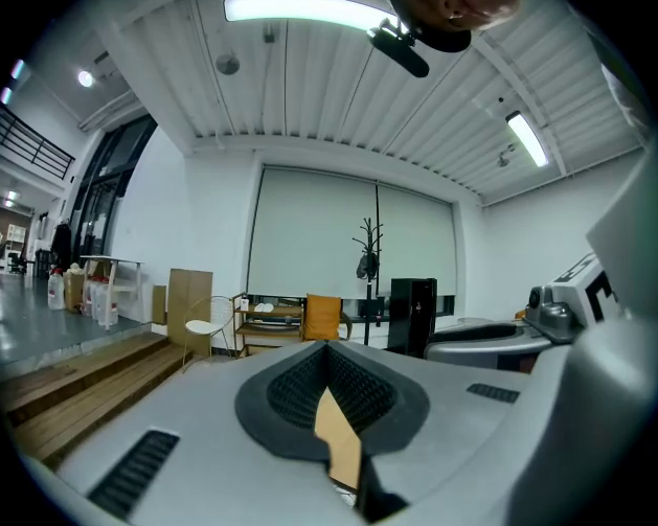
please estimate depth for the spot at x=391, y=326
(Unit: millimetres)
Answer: ~1962 mm.
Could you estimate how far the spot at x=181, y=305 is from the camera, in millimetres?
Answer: ~1498 mm.
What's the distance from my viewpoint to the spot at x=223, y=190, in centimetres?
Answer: ~178.5 cm.
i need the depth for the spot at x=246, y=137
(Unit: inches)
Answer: ~70.4 in.
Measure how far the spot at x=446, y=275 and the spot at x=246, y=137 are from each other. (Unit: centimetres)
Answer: ~405.3 cm.
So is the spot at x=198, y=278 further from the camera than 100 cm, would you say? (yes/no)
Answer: Yes.
